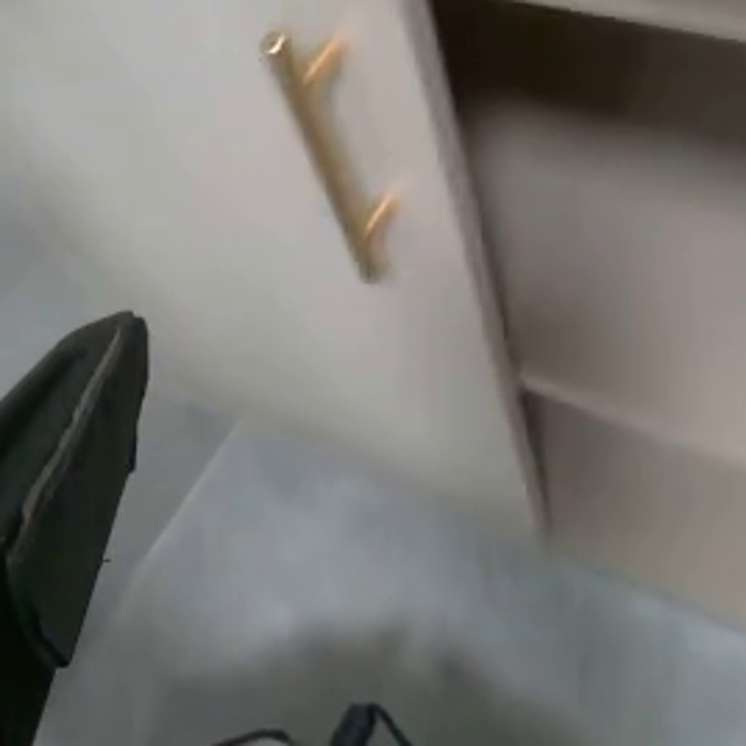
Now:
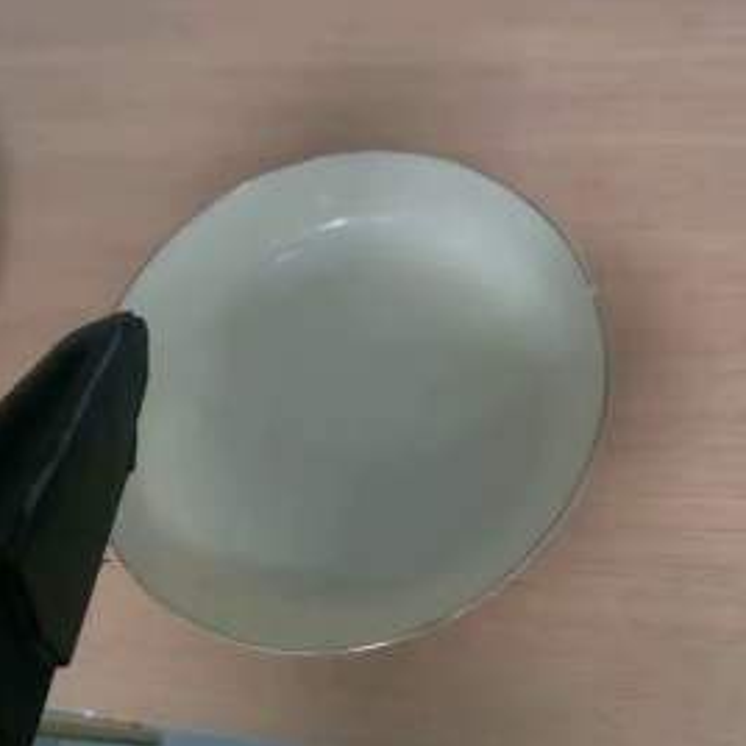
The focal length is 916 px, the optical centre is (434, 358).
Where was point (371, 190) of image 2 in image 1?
out of view
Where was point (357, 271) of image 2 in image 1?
out of view
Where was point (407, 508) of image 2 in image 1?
out of view
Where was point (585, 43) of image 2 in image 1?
out of view
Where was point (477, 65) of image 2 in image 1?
out of view
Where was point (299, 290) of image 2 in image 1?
out of view
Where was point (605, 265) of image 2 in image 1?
out of view
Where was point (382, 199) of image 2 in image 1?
out of view
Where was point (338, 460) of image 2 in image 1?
out of view
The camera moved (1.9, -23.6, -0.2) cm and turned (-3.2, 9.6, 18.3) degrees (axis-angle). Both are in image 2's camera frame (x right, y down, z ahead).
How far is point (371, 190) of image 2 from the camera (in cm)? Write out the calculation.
Match in image 1: out of view, so can't triangulate
Estimated depth ≈ 27.1 cm
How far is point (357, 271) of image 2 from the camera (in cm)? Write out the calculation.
Match in image 1: out of view, so can't triangulate
Estimated depth ≈ 28.0 cm
